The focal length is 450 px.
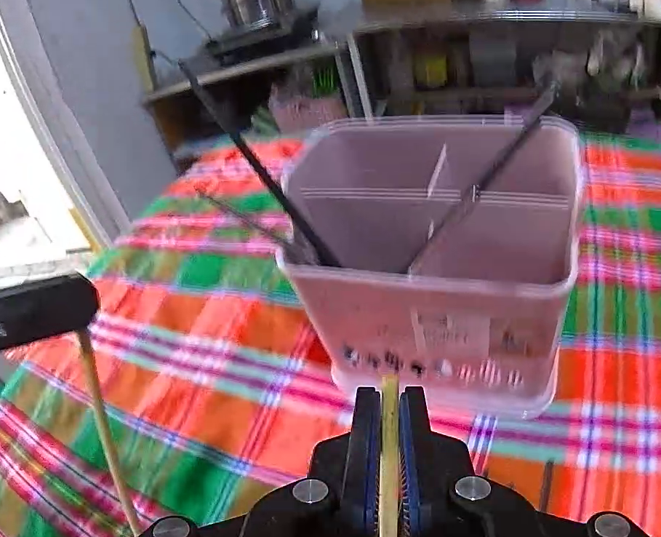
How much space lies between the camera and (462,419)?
249mm

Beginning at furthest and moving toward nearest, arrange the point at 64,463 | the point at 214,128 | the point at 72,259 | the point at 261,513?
the point at 72,259 → the point at 214,128 → the point at 64,463 → the point at 261,513

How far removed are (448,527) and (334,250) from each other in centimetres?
20.0

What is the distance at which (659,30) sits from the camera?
1.077 m

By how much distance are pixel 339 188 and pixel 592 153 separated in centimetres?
33.8

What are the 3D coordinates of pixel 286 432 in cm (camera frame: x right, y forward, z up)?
(-3.1, 27.7, -10.6)

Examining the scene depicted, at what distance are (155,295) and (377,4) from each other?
4.572 feet

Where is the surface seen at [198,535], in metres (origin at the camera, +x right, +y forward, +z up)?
(-0.026, 0.070, -0.048)

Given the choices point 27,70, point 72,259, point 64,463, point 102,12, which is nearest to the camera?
point 64,463

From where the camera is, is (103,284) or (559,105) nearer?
(103,284)

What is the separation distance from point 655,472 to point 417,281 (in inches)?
6.88

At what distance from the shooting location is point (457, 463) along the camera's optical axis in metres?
0.085

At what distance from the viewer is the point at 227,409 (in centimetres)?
30.2

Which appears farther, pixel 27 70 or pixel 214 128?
pixel 214 128

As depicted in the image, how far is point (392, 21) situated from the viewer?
1.105 m

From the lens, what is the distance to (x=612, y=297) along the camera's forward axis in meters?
0.271

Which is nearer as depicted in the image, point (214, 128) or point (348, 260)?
point (348, 260)

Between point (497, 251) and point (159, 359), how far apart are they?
28.3 centimetres

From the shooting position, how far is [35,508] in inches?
10.59

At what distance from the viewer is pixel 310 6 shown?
1.317m

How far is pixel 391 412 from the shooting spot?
111mm

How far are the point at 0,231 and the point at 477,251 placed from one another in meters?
3.880

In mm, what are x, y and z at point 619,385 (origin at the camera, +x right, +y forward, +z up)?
(176, 227, -71)
